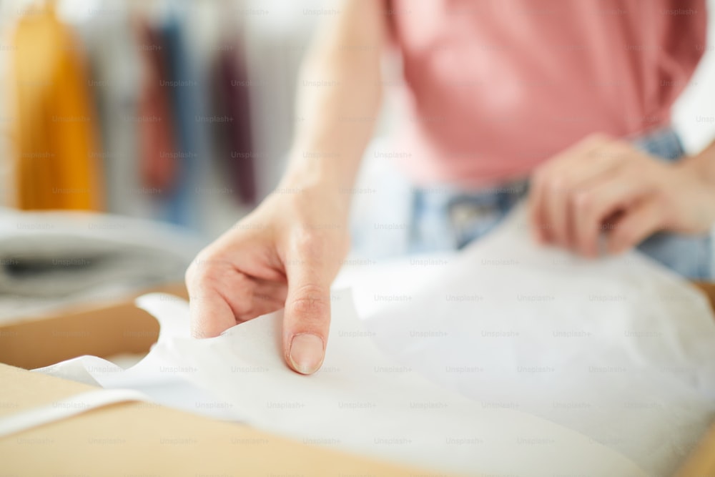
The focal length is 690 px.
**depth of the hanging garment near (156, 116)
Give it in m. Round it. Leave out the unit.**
2.4

